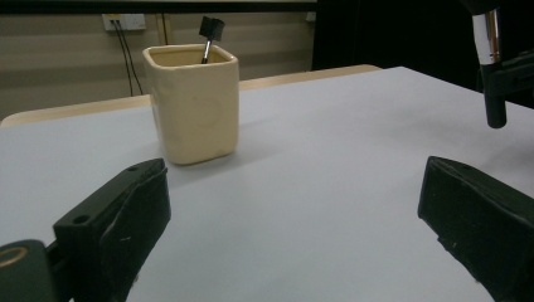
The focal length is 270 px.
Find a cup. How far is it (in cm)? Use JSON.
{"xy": [193, 87], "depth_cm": 24.9}
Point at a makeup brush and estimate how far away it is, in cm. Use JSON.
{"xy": [212, 25], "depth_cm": 30.4}
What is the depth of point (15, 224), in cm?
22.1
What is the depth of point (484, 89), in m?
0.284
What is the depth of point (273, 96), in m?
0.477
